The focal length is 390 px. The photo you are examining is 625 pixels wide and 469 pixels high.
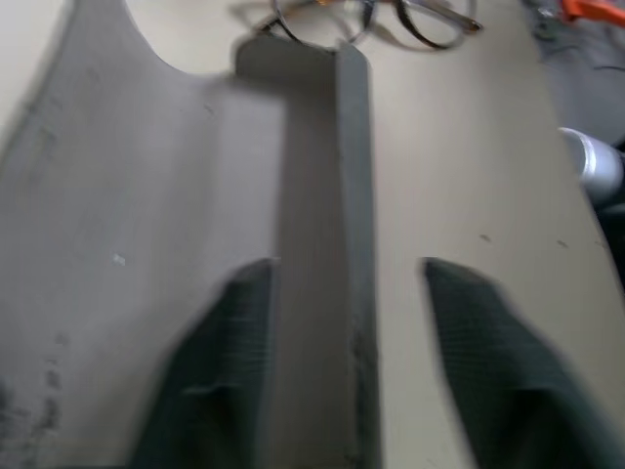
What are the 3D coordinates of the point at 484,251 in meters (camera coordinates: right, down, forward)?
(0.071, 0.006, 0.159)

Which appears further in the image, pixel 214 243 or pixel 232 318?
pixel 214 243

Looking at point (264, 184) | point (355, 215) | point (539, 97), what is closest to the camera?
point (355, 215)

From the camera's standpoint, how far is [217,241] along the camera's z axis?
0.139m

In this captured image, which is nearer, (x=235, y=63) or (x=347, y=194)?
(x=347, y=194)

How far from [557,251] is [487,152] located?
2.16 inches

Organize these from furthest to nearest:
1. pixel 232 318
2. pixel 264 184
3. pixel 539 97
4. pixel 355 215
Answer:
1. pixel 539 97
2. pixel 264 184
3. pixel 355 215
4. pixel 232 318

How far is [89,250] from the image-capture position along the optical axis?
4.98 inches

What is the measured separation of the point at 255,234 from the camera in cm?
14.3

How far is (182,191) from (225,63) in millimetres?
70

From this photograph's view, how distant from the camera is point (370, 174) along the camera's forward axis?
13.0 centimetres

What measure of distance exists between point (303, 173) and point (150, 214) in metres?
0.060

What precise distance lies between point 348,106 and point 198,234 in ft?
0.233

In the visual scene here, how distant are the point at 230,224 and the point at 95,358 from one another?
6.1cm

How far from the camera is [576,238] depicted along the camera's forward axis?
173 mm

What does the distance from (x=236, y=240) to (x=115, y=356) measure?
0.053 meters

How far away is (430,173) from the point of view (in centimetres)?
17.1

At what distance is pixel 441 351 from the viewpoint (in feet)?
0.293

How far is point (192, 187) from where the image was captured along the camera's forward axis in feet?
0.481

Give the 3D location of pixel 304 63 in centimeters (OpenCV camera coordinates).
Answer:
(-0.4, -7.1, 15.7)

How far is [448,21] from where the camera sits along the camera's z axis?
0.222m

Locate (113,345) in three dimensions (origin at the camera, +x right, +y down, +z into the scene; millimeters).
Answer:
(-61, 33, 116)
